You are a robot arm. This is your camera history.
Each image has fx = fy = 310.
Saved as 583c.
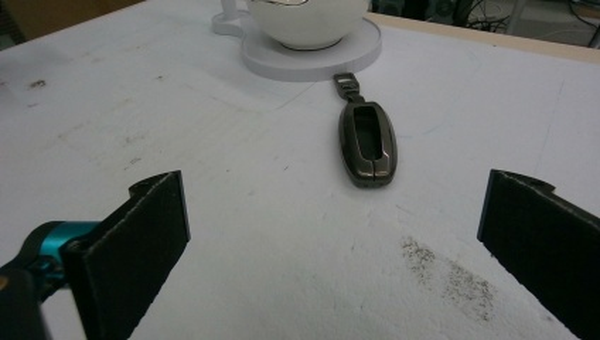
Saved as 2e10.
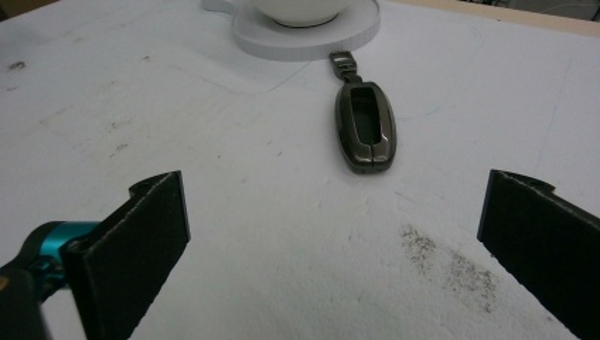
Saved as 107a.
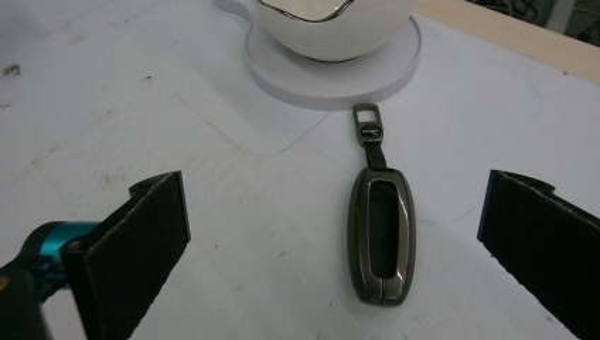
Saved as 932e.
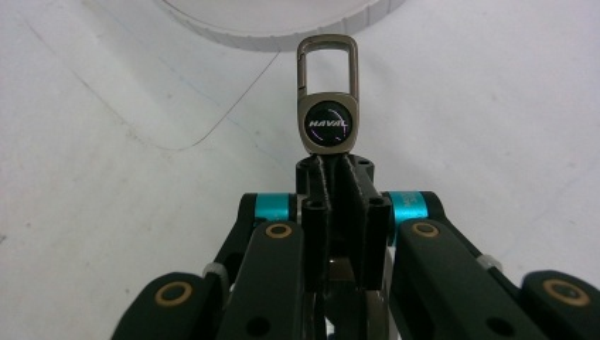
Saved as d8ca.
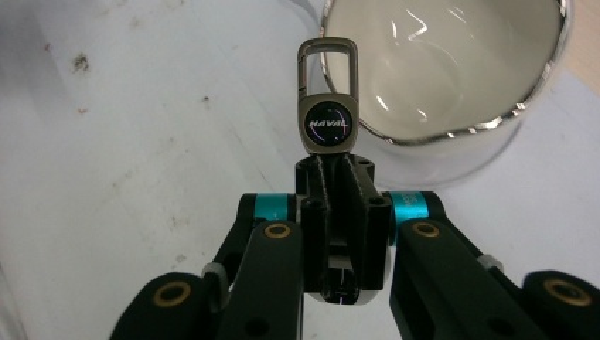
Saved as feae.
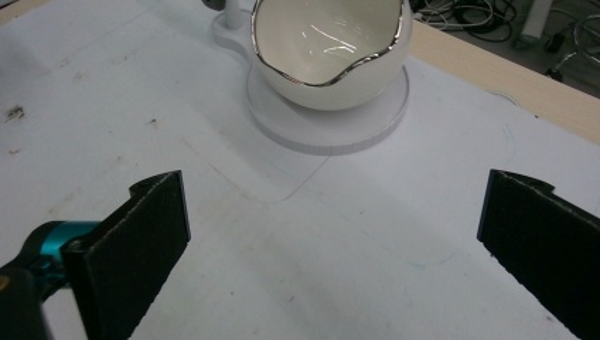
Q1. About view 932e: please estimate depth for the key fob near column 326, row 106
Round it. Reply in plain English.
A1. The key fob near column 326, row 106 is at a depth of 0.10 m.

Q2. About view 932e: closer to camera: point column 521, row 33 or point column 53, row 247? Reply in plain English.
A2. Checking point column 521, row 33 against point column 53, row 247, the one with less depth is point column 521, row 33.

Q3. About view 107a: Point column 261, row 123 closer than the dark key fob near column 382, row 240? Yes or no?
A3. No

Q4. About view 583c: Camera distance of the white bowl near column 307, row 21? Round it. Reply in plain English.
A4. The white bowl near column 307, row 21 appears at a camera distance of 0.29 m.

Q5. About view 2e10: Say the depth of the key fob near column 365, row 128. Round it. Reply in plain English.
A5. The z-distance from the camera to the key fob near column 365, row 128 is 0.21 m.

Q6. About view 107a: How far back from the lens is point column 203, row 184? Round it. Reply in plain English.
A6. The z-distance from the camera to point column 203, row 184 is 0.23 m.

